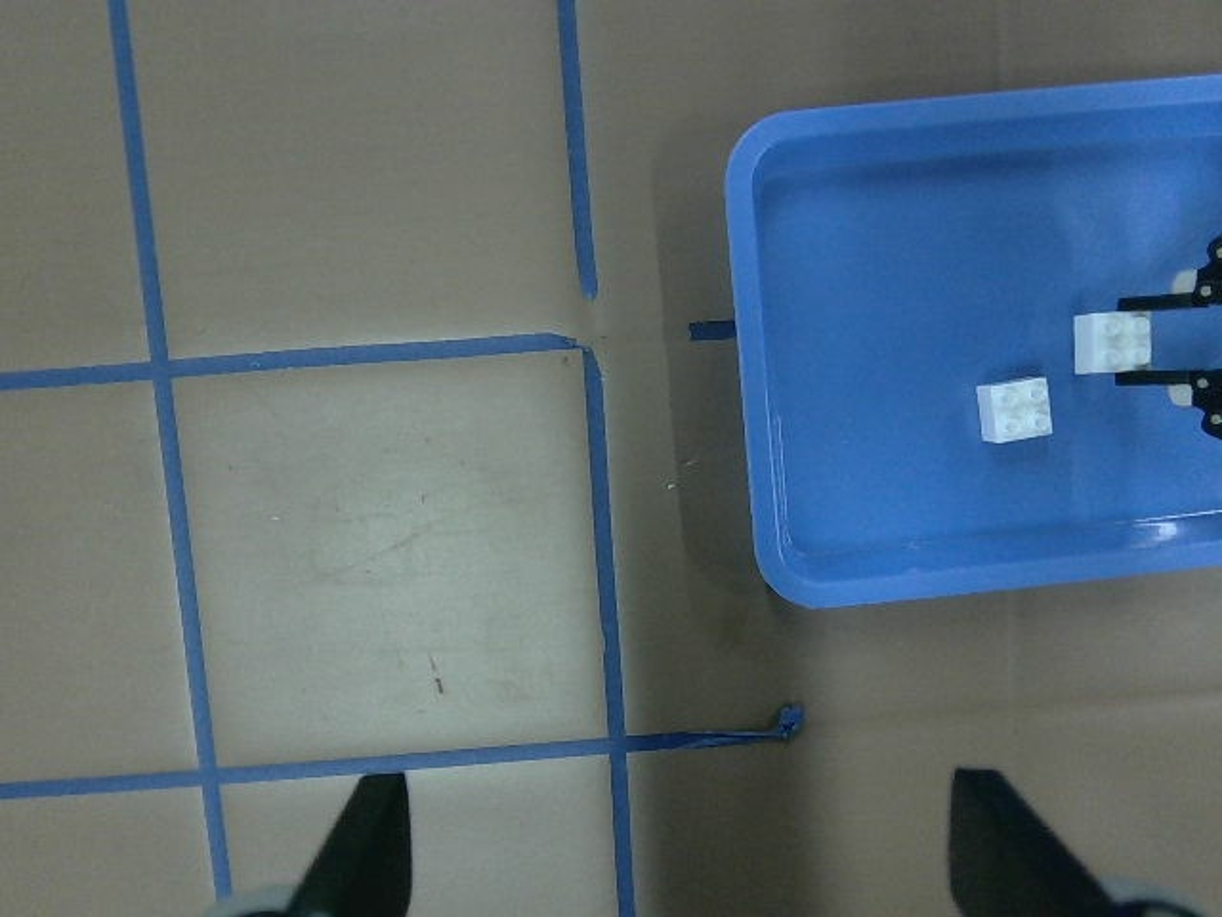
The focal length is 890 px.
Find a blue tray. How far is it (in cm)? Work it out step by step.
Pixel: (923, 247)
Edge pixels: (970, 96), (1011, 587)
Apparent size = √((1011 − 970)² + (587 − 96)²) = 493 px
True size ≈ 26.5 cm
Distance from the camera = focal length × true size ÷ apparent size = 890 × 26.5 ÷ 493 = 47.8 cm
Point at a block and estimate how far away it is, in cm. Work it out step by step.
Pixel: (1016, 411)
Edge pixels: (1010, 380), (1019, 439)
Apparent size = √((1019 − 1010)² + (439 − 380)²) = 60 px
True size ≈ 3.3 cm
Distance from the camera = focal length × true size ÷ apparent size = 890 × 3.3 ÷ 60 = 49.0 cm
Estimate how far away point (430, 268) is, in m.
0.494
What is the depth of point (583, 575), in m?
0.515
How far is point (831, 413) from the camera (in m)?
0.508
